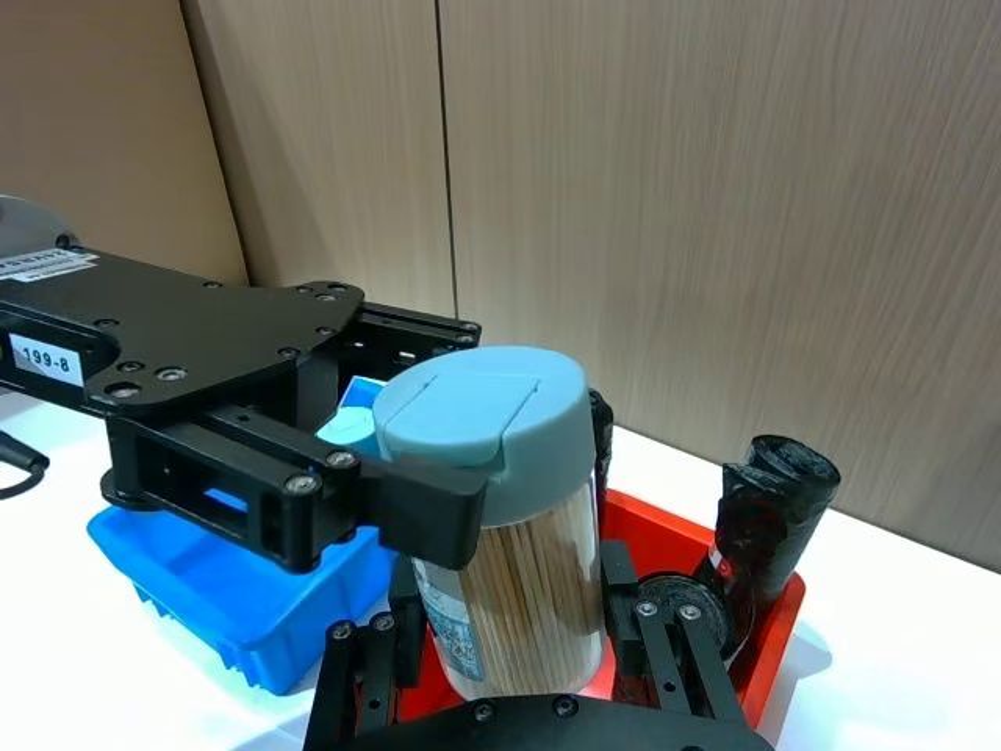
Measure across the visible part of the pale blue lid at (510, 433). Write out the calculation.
Physical size ≈ 4.1 cm
Edges: (382, 453), (589, 421)
Size in pixels = √((589 - 382)² + (453 - 421)²) = 209 px
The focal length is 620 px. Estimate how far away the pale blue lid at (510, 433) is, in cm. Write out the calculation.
Distance = focal length · physical size / size in pixels = 620 · 4.1 / 209 = 12.2 cm
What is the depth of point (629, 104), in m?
0.48
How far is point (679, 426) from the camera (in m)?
0.58
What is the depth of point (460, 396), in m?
0.12
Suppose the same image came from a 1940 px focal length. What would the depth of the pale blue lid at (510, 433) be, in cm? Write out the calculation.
Distance = focal length · physical size / size in pixels = 1940 · 4.1 / 209 = 38.1 cm
